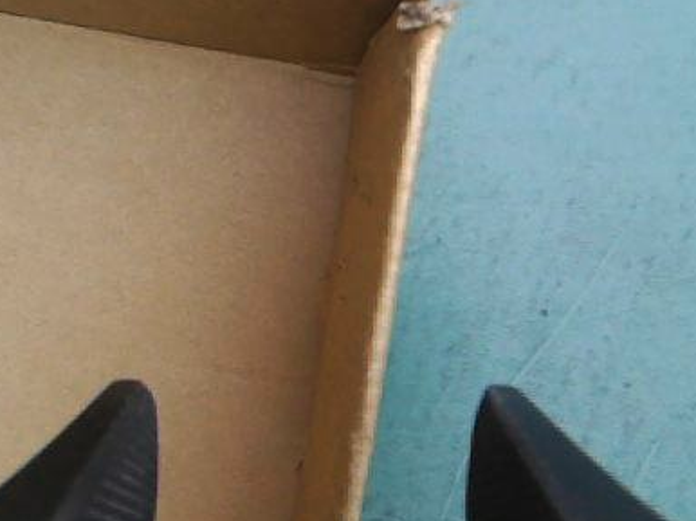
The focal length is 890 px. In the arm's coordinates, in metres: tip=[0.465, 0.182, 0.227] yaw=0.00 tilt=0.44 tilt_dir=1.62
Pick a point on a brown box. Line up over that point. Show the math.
Brown box: at (71, 136)
Where the gripper would land: (314, 364)
Error right in the picture ≈ -0.072 m
Error up in the picture ≈ 0.064 m
Picture right, in the arm's axes = (cos(yaw), sin(yaw)) = (cos(0.00), sin(0.00)) = (1.000, 0.000)
Picture up, in the arm's axes = (-sin(yaw), cos(yaw)) = (0.000, 1.000)
Move = error right × picture right + error up × picture up = -0.072 × (1.000, 0.000) + 0.064 × (0.000, 1.000) = (-0.072, 0.064) m
Target = tip + move = (0.465, 0.182) + (-0.072, 0.064) = (0.393, 0.246) m
Length of the move = √((-0.072)² + 0.064²) = 0.096 m
Lined up already (within 0.02 m)? 0.096 ≥ 0.02, so no
